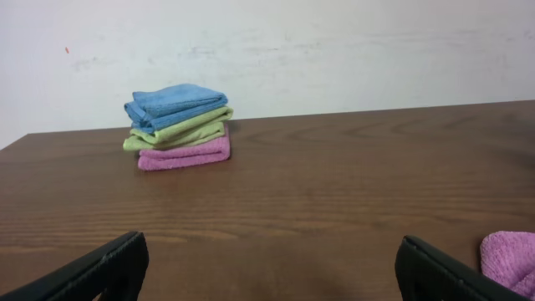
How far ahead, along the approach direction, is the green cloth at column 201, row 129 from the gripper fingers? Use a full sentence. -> Projected onto the approach axis, the distance from the fingertips to the green cloth at column 201, row 129 comes to 38.0 centimeters.
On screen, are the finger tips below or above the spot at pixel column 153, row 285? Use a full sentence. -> The finger tips appear above the spot at pixel column 153, row 285 in the picture.
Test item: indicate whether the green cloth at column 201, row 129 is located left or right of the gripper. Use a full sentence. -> With respect to the fingers, the green cloth at column 201, row 129 is located on the left.
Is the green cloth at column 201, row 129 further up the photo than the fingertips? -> Yes.
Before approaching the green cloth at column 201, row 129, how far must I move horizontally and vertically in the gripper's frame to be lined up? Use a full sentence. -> To line the gripper up with the green cloth at column 201, row 129 in its own frame, it should move 12.1 centimeters to the left and 10.6 centimeters down.
